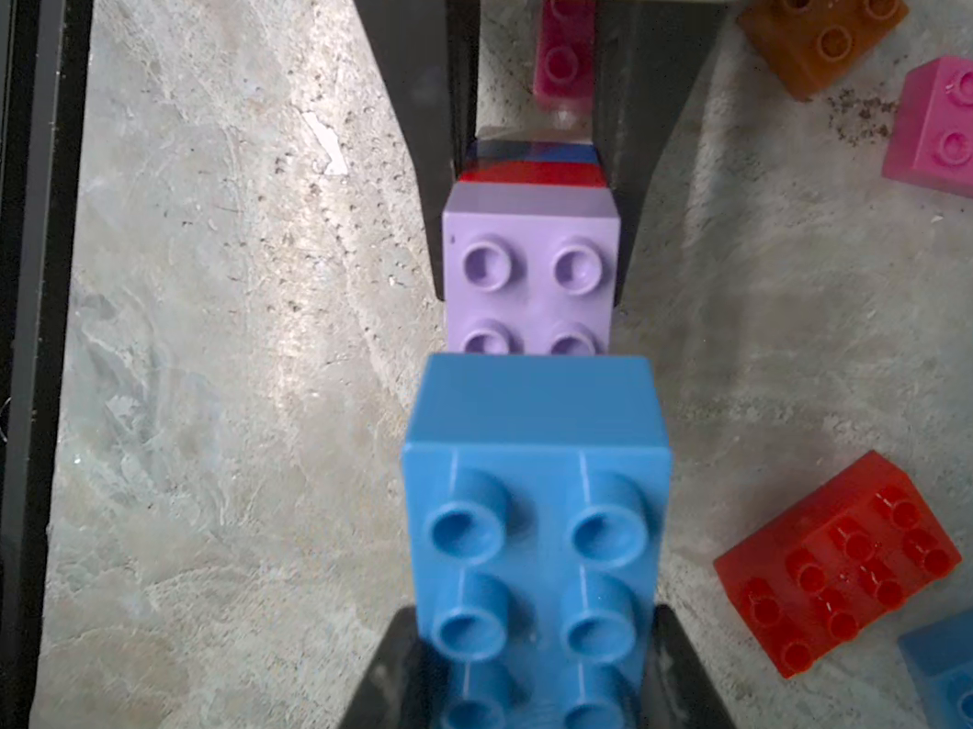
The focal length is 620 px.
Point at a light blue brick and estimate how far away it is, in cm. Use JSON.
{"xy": [535, 446], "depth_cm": 7.6}
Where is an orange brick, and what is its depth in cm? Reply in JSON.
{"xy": [822, 14], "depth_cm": 17.4}
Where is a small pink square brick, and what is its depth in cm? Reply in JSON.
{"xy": [969, 117], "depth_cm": 17.3}
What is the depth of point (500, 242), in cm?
11.9
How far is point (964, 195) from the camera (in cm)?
18.9
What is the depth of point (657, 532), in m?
0.079
